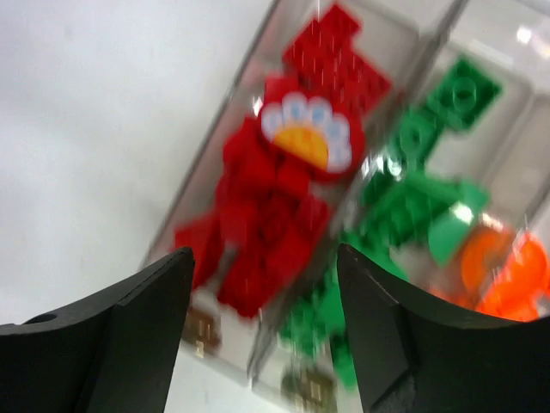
Note to self: check how much farther the spot at pixel (9, 143) is from the camera than the spot at pixel (307, 255). Answer in a sentence. The spot at pixel (9, 143) is farther from the camera than the spot at pixel (307, 255) by 0.068m.
If you stretched a string from the spot at pixel (230, 346) straight to the spot at pixel (130, 311), how long would it be? Answer in a sentence. The distance separating the spot at pixel (230, 346) and the spot at pixel (130, 311) is roughly 0.177m.
Which has the larger depth value, the spot at pixel (290, 100) or the spot at pixel (130, 311)? Answer in a sentence. From the camera's viewpoint, the farther of the spot at pixel (290, 100) and the spot at pixel (130, 311) is the spot at pixel (290, 100).
Is the spot at pixel (214, 43) out past 0.1m from the camera? Write 1 for yes and 0 for no. 1
Determine whether the spot at pixel (230, 346) is positioned at a distance of less than 0.1m from the camera. Write 1 for yes and 0 for no. 0
